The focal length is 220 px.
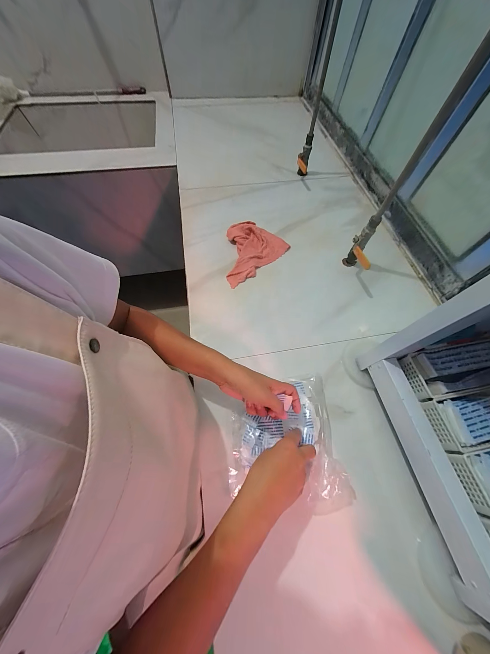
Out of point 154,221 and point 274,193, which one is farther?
point 154,221

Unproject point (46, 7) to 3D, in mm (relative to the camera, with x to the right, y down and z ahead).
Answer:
(-751, -1207, 818)

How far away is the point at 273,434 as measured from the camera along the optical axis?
1.277 ft

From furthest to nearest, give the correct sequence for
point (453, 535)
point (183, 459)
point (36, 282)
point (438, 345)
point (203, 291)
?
point (203, 291) > point (438, 345) > point (453, 535) > point (183, 459) > point (36, 282)

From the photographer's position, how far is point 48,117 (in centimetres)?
100.8

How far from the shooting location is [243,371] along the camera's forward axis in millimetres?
326

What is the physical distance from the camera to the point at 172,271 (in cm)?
122.0

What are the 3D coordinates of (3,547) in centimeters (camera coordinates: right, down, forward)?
(-13.0, 11.8, 11.6)

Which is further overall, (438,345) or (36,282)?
(438,345)

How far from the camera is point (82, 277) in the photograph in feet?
0.78

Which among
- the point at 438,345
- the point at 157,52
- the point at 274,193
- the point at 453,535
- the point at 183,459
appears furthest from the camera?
the point at 157,52

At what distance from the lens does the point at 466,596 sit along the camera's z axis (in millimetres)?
292

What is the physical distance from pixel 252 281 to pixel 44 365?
1.498 ft

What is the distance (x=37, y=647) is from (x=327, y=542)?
358 mm

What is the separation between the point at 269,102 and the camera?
1.24 metres

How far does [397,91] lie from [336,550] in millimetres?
1144

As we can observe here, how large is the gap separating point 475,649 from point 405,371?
0.35m

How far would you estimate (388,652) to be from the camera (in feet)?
0.95

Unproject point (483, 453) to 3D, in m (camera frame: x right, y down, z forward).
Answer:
(0.336, 0.179, 0.305)

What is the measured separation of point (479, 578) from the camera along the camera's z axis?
10.87 inches

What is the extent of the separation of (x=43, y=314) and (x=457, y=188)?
2.591 ft

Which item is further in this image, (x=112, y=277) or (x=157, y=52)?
(x=157, y=52)

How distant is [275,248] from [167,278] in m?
0.84
